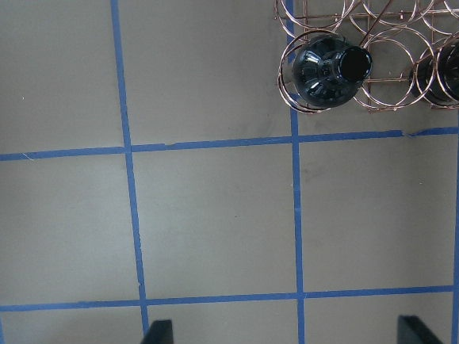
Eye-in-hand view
- Sideways and up-down adjustment to point the claw at the bottle at (321, 83) in inches?
- 2.0 in right and 5.4 in up in the gripper's frame.
